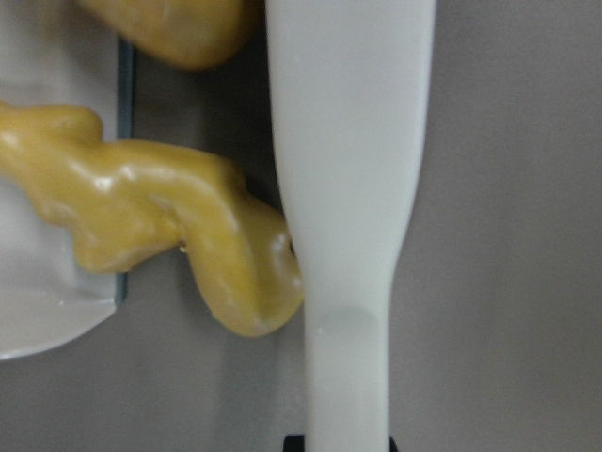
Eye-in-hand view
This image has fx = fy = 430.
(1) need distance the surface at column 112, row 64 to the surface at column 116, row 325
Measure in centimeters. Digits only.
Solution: 10.5
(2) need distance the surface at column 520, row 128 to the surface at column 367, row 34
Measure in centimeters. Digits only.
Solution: 10.2
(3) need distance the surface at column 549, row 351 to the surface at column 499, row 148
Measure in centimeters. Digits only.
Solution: 9.6
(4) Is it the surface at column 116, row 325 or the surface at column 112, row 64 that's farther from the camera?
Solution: surface at column 116, row 325
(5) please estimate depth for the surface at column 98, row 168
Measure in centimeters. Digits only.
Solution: 14.0
